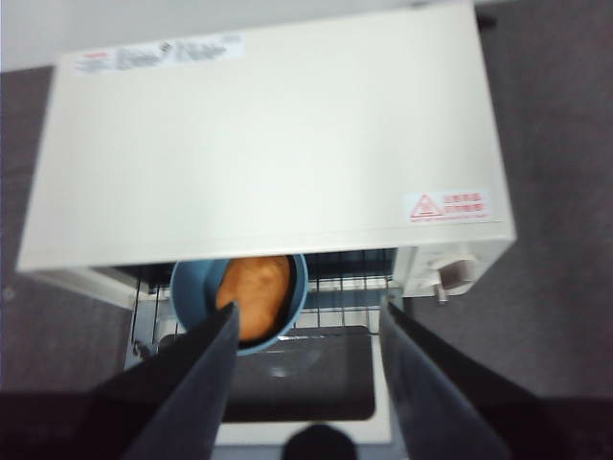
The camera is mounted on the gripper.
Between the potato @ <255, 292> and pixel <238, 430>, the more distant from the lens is pixel <238, 430>.
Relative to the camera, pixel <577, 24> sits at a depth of 590 mm.
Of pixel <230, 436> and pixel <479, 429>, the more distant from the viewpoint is pixel <230, 436>.
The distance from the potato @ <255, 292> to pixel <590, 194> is 409 mm.
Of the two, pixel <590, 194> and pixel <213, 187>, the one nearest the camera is pixel <213, 187>.
